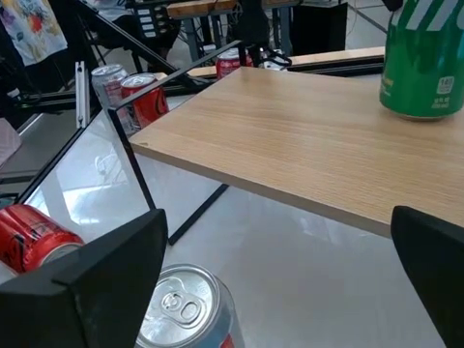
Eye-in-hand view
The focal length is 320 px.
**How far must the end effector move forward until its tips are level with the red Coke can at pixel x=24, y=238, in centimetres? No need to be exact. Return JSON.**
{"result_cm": 18}

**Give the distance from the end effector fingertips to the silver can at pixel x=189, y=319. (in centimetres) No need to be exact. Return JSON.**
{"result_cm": 10}

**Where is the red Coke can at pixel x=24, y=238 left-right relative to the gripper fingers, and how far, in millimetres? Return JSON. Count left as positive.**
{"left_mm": 243}

